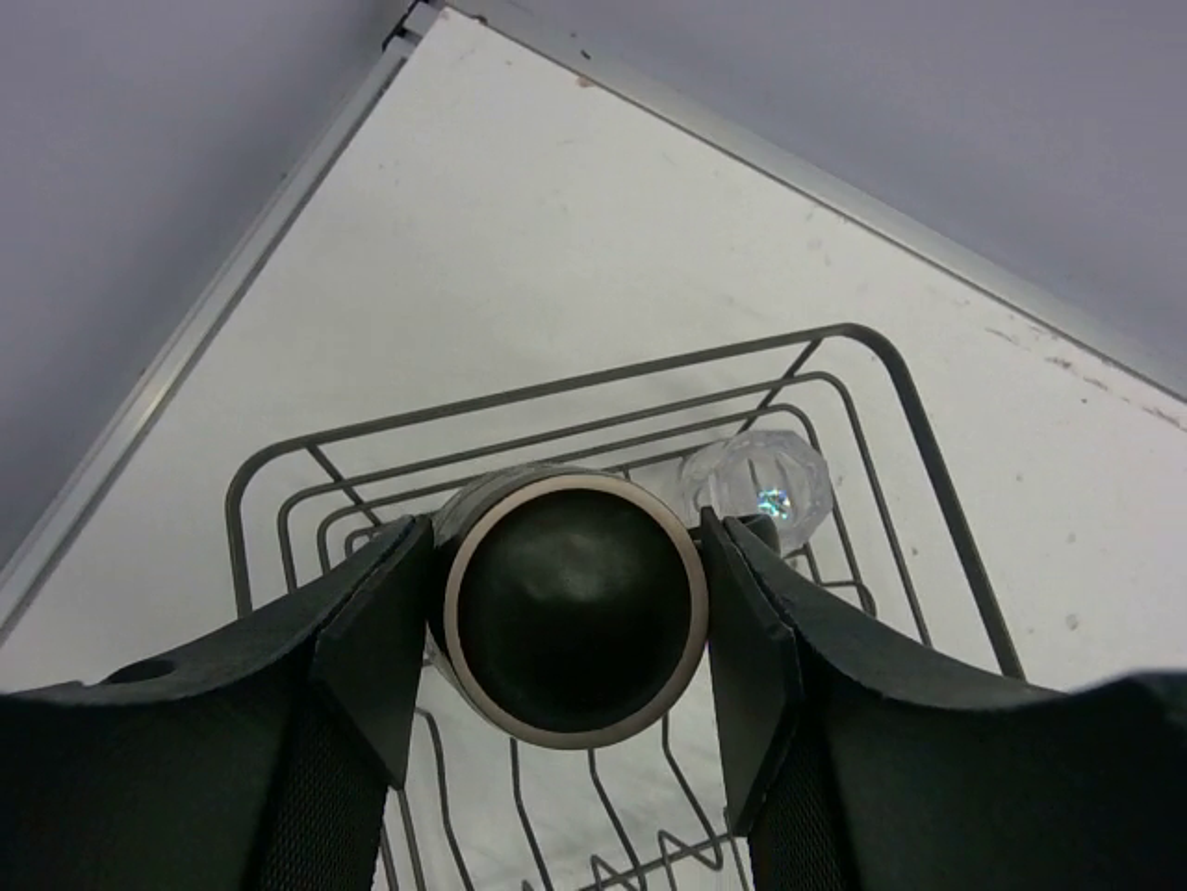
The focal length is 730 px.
how wide would u say the dark mug is Answer: That'd be about 4.5 centimeters.
